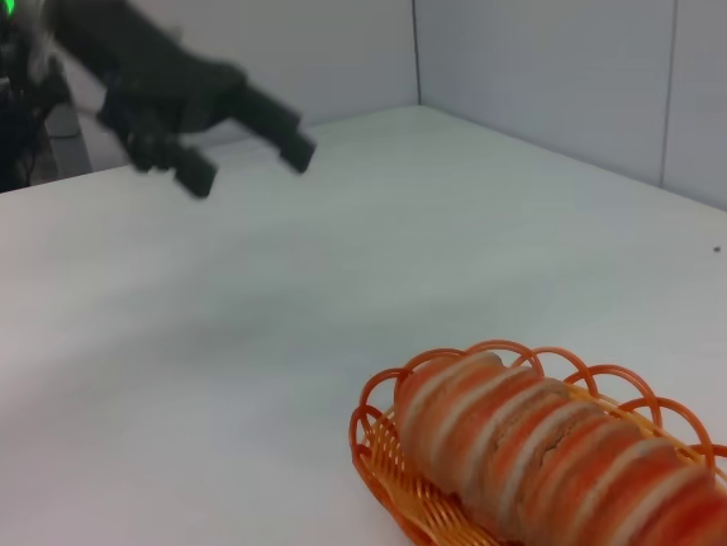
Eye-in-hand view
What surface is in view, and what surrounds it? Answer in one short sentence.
There is a plain white tabletop with pale upright panels behind it.
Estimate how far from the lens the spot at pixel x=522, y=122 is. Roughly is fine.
Roughly 32 inches
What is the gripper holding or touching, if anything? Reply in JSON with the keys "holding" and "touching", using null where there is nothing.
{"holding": null, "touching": null}
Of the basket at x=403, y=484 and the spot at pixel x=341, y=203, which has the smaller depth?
The basket at x=403, y=484
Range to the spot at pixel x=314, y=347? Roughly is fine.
Roughly 18 inches
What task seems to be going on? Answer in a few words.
Possibly picking up or placing bread
